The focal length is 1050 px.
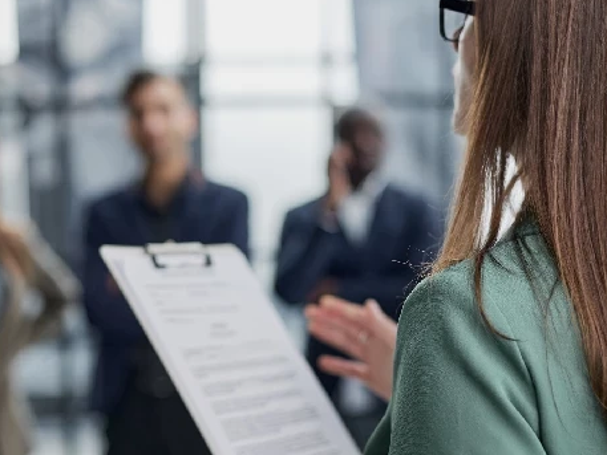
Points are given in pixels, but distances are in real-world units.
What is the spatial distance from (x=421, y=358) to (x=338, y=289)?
9.39 ft

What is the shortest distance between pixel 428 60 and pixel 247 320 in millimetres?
4279

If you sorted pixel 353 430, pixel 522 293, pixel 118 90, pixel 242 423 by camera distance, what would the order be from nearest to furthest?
1. pixel 522 293
2. pixel 242 423
3. pixel 353 430
4. pixel 118 90

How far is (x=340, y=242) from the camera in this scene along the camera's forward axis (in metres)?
3.75

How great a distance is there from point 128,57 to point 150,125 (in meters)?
2.27

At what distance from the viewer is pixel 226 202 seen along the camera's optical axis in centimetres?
325

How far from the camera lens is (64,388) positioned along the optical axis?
576 cm

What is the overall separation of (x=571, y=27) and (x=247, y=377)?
0.67 metres

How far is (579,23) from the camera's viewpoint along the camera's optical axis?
0.88 meters

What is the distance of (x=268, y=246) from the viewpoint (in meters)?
6.28

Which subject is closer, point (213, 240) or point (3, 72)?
point (213, 240)

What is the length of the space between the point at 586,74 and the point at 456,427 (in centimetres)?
32

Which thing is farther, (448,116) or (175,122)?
(448,116)

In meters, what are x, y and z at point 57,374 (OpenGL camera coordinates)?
(-1.46, -0.88, -6.25)

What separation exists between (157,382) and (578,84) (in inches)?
90.1

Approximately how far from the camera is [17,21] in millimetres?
5451

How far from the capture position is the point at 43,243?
5.53 metres

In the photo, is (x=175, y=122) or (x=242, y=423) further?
(x=175, y=122)

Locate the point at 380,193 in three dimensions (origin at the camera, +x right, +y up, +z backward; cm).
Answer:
(28, 12, -378)

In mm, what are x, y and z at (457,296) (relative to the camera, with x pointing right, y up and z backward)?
(121, -54, -833)

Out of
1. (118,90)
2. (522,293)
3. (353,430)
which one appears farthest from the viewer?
(118,90)

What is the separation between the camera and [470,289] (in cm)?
84

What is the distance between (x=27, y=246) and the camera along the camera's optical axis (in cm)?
337
